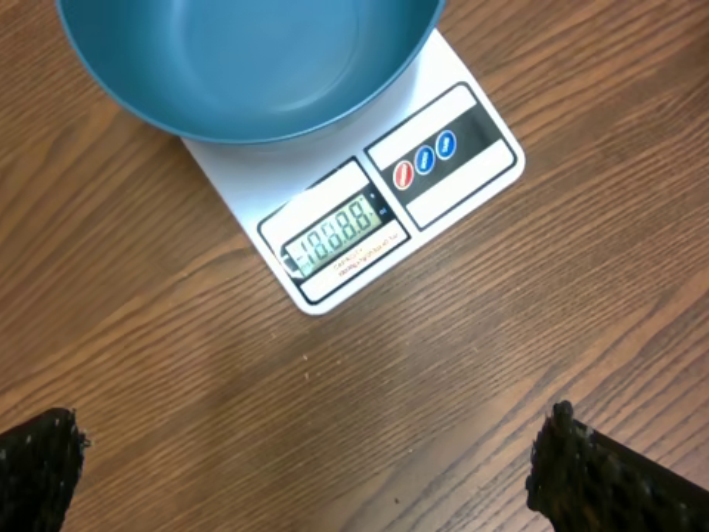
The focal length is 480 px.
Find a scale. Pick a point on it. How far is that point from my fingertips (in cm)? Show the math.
Where the fingertips would meet: pixel (310, 437), depth ≈ 9.5 cm
Scale: pixel (344, 197), depth ≈ 26.5 cm
Forward = object depth - fingertip depth = 26.5 - 9.5 = 17.0 cm
Right of the fingertips ≈ 1.7 cm
Down from the fingertips ≈ -7.2 cm
Straight-line distance = √(forward² + right² + down²) = √(17.0² + 1.7² + (-7.2)²) = 18.5 cm
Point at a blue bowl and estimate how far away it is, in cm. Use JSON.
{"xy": [235, 71], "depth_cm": 26.3}
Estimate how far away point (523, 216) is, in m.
0.28
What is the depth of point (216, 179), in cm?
26.9
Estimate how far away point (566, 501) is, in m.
0.09
